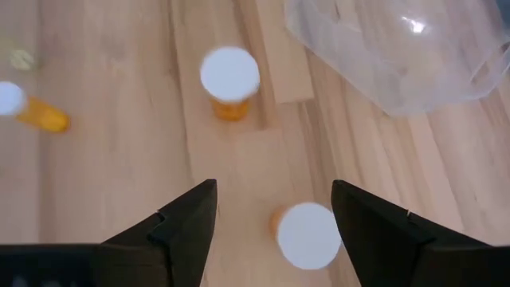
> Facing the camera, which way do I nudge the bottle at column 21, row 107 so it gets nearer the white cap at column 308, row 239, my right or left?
Left.
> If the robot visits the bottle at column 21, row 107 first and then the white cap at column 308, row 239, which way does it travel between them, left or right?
Right.
